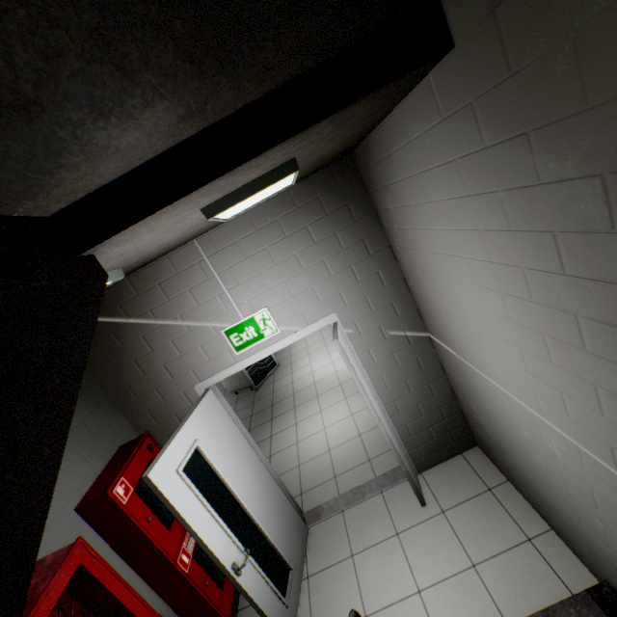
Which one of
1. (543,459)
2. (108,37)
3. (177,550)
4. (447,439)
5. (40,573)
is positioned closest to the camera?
(108,37)

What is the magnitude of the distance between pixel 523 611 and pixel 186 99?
355cm

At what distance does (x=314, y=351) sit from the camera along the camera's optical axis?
7859 millimetres

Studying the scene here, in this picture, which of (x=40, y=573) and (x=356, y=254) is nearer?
(x=40, y=573)

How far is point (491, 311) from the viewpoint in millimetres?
1698

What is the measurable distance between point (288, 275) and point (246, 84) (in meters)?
1.93

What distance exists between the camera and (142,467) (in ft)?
8.25

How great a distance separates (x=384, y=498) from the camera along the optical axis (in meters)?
3.44

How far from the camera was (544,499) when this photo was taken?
2.35 metres

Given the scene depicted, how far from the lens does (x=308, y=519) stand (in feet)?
12.0

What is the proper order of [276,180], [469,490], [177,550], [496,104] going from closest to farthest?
[496,104] < [276,180] < [177,550] < [469,490]

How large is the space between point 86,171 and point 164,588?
120 inches

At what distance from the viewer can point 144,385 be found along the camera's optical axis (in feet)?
9.68

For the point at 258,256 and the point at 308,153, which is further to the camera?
the point at 258,256

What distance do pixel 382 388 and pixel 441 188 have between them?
218 centimetres

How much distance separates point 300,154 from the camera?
1.46 m

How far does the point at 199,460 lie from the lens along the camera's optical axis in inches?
100

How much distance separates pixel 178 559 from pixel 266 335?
73.8 inches

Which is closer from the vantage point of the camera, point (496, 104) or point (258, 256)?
point (496, 104)

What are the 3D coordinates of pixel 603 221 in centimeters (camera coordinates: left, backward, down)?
(-83, -86, -24)

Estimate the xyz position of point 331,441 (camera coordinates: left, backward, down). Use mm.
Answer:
(-343, -4668, 2006)

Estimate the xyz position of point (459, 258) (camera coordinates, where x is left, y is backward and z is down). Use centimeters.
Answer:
(-85, -174, -28)

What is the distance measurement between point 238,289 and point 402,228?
1.49m
